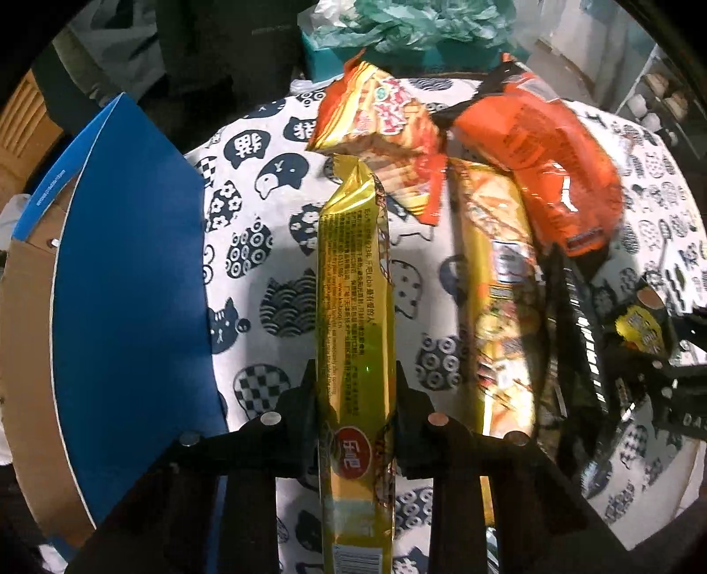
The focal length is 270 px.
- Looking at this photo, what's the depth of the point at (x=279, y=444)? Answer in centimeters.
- around 6.7 cm
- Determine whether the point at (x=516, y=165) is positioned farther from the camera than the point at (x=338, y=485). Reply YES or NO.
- YES
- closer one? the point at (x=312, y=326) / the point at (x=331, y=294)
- the point at (x=331, y=294)
